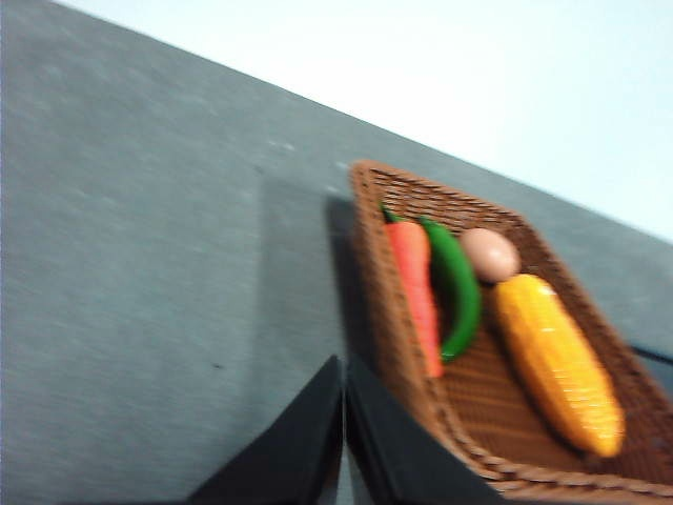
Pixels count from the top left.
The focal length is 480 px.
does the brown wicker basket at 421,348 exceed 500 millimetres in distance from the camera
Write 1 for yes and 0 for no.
0
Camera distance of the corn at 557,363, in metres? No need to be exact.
Around 0.32 metres.
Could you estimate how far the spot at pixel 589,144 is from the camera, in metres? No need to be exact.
Around 0.80 metres.
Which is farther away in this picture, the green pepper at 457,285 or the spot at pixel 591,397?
The green pepper at 457,285.
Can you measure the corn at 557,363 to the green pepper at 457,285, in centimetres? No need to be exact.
Around 9 centimetres.
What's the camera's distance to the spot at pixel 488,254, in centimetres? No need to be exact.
Around 42 centimetres.
